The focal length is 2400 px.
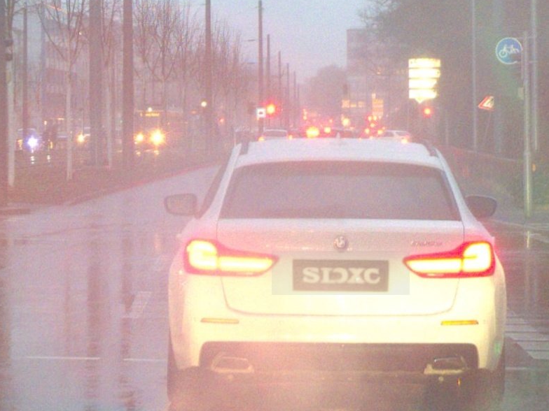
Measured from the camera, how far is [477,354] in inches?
476

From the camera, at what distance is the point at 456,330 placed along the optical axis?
12.0m

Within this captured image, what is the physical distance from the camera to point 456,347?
12045 mm

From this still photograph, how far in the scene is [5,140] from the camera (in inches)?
1615

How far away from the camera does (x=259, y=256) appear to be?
39.6 ft

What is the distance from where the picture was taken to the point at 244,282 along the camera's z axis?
12.1m

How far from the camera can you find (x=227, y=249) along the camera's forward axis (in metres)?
12.1
